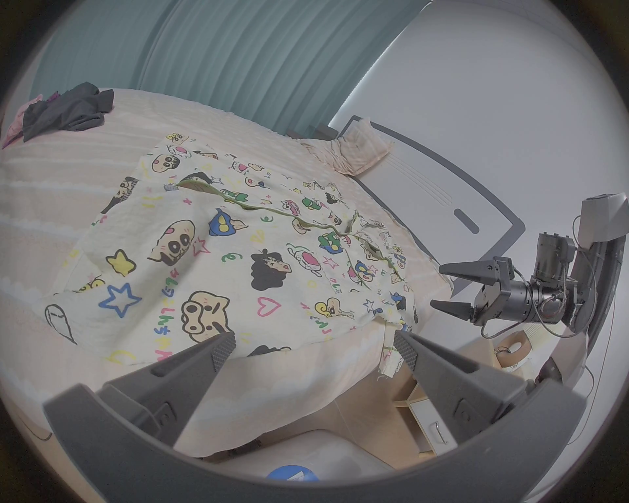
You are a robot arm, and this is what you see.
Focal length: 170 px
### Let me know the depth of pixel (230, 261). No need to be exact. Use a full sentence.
In camera coordinates, pixel (230, 261) has a depth of 16 cm.

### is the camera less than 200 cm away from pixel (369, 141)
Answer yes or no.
yes

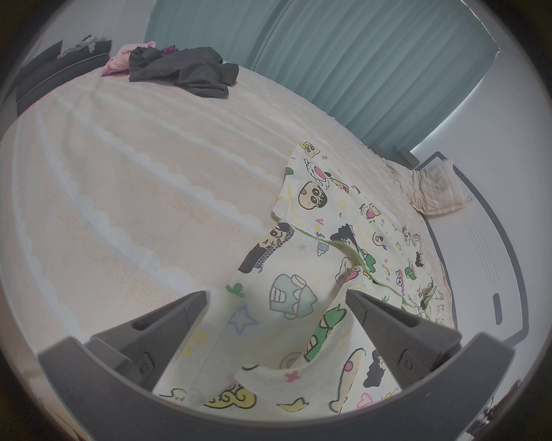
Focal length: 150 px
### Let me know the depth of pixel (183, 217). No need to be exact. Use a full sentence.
In camera coordinates, pixel (183, 217) has a depth of 12 cm.

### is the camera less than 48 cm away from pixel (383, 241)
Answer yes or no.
yes

